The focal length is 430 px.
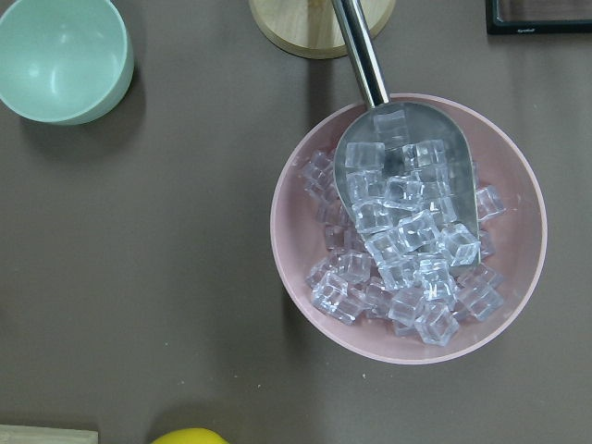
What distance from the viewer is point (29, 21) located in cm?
41.4

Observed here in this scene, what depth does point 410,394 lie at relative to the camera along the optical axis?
39.1cm

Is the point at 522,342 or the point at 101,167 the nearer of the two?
the point at 522,342

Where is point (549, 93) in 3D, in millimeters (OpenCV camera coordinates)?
(243, -122, 410)

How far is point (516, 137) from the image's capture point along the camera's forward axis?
1.342 feet

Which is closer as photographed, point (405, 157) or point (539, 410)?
point (405, 157)

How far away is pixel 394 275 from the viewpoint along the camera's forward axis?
1.058ft

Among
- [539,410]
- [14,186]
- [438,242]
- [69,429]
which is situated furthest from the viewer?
[14,186]

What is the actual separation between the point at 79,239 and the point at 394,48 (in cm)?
36.9

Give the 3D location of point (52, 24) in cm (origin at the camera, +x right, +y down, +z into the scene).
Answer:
(-24.6, -19.7, 42.7)

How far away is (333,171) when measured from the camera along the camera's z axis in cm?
32.0

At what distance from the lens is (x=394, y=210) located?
1.068 ft

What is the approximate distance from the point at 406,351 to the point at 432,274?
0.061m

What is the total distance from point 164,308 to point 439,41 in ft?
1.239

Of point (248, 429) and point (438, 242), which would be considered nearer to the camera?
point (438, 242)

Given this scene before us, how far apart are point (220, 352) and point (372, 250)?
185 millimetres

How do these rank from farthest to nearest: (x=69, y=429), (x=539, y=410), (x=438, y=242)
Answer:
(x=69, y=429), (x=539, y=410), (x=438, y=242)

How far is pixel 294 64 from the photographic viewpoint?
0.432 m

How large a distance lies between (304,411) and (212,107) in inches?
12.11

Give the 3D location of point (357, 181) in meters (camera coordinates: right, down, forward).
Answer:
(0.046, -0.030, 0.327)

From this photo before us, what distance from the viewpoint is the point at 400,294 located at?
32.6 cm

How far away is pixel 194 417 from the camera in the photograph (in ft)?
1.319

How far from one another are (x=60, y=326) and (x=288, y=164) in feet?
0.941
